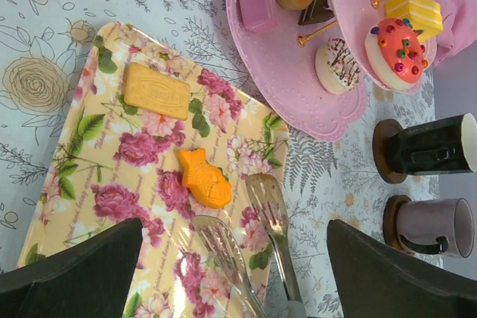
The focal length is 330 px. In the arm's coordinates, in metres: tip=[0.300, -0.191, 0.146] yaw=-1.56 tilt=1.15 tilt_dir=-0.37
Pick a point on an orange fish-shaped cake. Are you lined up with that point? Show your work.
Orange fish-shaped cake: at (208, 184)
Spot straight below the gripper: (126, 227)
Error right in the image: about 0.062 m
Error up in the image: about 0.037 m
Image right, in the arm's axes = (cos(yaw), sin(yaw)) = (cos(-1.56), sin(-1.56)) = (0.011, -1.000)
Image up, in the arm's axes = (-sin(yaw), cos(yaw)) = (1.000, 0.011)
Move = error right * image right + error up * image up = 0.062 * (0.011, -1.000) + 0.037 * (1.000, 0.011) = (0.038, -0.062) m
New position = tip + move = (0.300, -0.191) + (0.038, -0.062) = (0.338, -0.253) m
Length of the move = sqrt(0.038^2 + (-0.062)^2) = 0.073 m
Lined up (within 0.02 m)? 0.073 >= 0.02, so no
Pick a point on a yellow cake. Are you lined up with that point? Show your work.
Yellow cake: at (423, 15)
Spot straight below the gripper: (126, 227)
Error right in the image: about 0.244 m
Error up in the image: about 0.216 m
Image right, in the arm's axes = (cos(yaw), sin(yaw)) = (cos(-1.56), sin(-1.56)) = (0.011, -1.000)
Image up, in the arm's axes = (-sin(yaw), cos(yaw)) = (1.000, 0.011)
Move = error right * image right + error up * image up = 0.244 * (0.011, -1.000) + 0.216 * (1.000, 0.011) = (0.219, -0.242) m
New position = tip + move = (0.300, -0.191) + (0.219, -0.242) = (0.519, -0.433) m
Length of the move = sqrt(0.219^2 + (-0.242)^2) = 0.326 m
Lined up (within 0.02 m)? 0.326 >= 0.02, so no
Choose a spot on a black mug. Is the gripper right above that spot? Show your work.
Black mug: at (435, 147)
Spot straight below the gripper: (126, 227)
Error right in the image: about 0.391 m
Error up in the image: about 0.111 m
Image right, in the arm's axes = (cos(yaw), sin(yaw)) = (cos(-1.56), sin(-1.56)) = (0.011, -1.000)
Image up, in the arm's axes = (-sin(yaw), cos(yaw)) = (1.000, 0.011)
Move = error right * image right + error up * image up = 0.391 * (0.011, -1.000) + 0.111 * (1.000, 0.011) = (0.115, -0.390) m
New position = tip + move = (0.300, -0.191) + (0.115, -0.390) = (0.415, -0.581) m
Length of the move = sqrt(0.115^2 + (-0.390)^2) = 0.407 m
Lined up (within 0.02 m)? 0.407 >= 0.02, so no
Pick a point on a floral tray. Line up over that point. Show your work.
Floral tray: at (114, 177)
Spot straight below the gripper: (126, 227)
Error right in the image: about -0.012 m
Error up in the image: about 0.038 m
Image right, in the arm's axes = (cos(yaw), sin(yaw)) = (cos(-1.56), sin(-1.56)) = (0.011, -1.000)
Image up, in the arm's axes = (-sin(yaw), cos(yaw)) = (1.000, 0.011)
Move = error right * image right + error up * image up = -0.012 * (0.011, -1.000) + 0.038 * (1.000, 0.011) = (0.038, 0.012) m
New position = tip + move = (0.300, -0.191) + (0.038, 0.012) = (0.338, -0.179) m
Length of the move = sqrt(0.038^2 + 0.012^2) = 0.040 m
Lined up already (within 0.02 m)? 0.040 >= 0.02, so no
